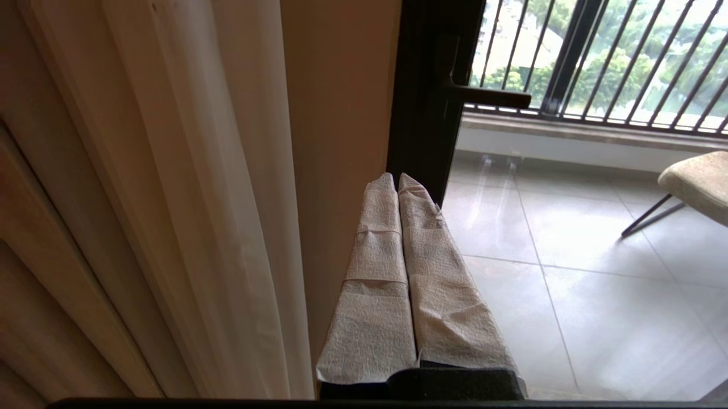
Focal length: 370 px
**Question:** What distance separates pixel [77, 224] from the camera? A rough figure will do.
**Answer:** I'd estimate 44 centimeters.

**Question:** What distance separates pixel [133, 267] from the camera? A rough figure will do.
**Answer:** I'd estimate 51 centimeters.

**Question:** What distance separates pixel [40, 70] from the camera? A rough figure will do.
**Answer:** I'd estimate 35 centimeters.

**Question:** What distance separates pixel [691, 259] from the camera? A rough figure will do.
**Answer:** I'd estimate 162 centimeters.

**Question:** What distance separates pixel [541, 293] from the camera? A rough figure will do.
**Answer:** I'd estimate 148 centimeters.

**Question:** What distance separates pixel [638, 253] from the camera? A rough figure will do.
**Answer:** I'd estimate 164 centimeters.

